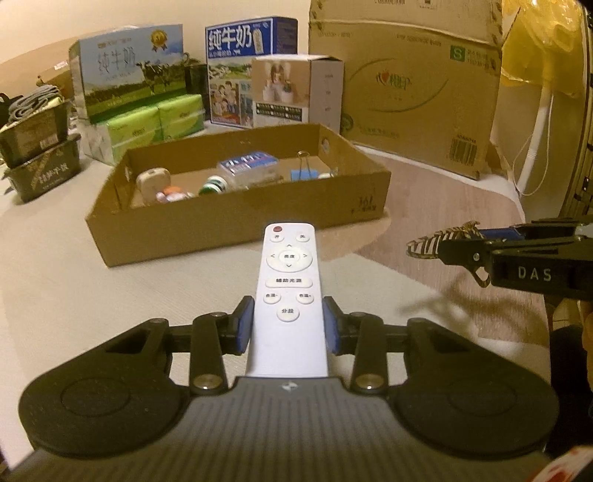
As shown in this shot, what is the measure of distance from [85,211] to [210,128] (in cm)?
40.2

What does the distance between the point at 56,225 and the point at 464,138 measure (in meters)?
0.710

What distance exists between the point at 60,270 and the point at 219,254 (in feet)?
0.662

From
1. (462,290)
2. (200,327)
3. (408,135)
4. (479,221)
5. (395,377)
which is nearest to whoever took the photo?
(200,327)

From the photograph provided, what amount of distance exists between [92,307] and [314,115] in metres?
0.438

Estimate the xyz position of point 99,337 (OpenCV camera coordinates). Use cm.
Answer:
(-16.3, 8.8, 18.4)

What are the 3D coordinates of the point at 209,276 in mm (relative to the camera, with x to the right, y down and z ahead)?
(-75, 39, 250)

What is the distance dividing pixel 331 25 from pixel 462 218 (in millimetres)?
441

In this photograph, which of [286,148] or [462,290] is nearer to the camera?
[462,290]

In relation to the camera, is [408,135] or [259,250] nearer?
[259,250]

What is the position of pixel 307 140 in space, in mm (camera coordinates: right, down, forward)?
(31, -163, 458)

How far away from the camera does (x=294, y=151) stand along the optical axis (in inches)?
18.28

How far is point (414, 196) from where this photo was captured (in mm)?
382

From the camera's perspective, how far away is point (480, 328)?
196 millimetres

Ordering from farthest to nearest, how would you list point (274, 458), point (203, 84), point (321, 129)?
point (203, 84)
point (321, 129)
point (274, 458)

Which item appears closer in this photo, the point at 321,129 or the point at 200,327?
the point at 200,327

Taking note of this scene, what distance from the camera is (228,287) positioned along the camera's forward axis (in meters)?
0.240

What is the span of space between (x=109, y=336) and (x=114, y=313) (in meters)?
0.025

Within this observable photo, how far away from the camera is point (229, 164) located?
377 millimetres

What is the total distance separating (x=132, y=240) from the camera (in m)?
0.240

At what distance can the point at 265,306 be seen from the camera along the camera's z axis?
14.3 cm

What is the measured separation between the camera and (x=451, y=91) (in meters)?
0.385

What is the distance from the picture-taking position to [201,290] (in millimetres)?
236
